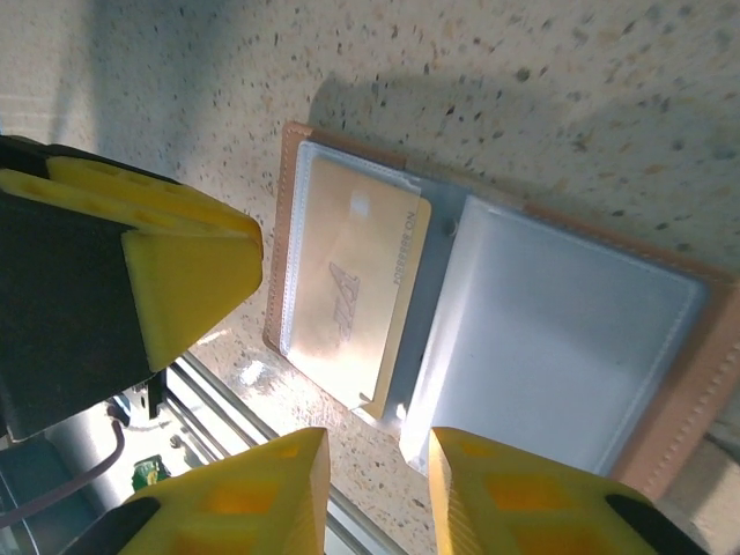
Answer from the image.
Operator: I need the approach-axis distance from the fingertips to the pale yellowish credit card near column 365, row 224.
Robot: Projected onto the approach axis, the distance from the fingertips to the pale yellowish credit card comes to 7.5 cm.
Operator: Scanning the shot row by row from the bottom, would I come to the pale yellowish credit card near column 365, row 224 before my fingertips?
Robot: No.
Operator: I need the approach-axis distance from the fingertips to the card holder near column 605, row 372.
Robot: Projected onto the approach axis, the distance from the fingertips to the card holder near column 605, row 372 comes to 2.2 cm.
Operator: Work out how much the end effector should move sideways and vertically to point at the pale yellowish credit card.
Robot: Relative to where the gripper currently aims, the pale yellowish credit card lies 0.4 cm to the left and 2.3 cm up.
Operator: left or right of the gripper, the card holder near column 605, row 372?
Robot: Aligning the TCP with the card holder near column 605, row 372 requires a shift to the right.
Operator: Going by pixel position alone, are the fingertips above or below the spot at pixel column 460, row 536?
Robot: The fingertips appear above the spot at pixel column 460, row 536 in the 2D image.
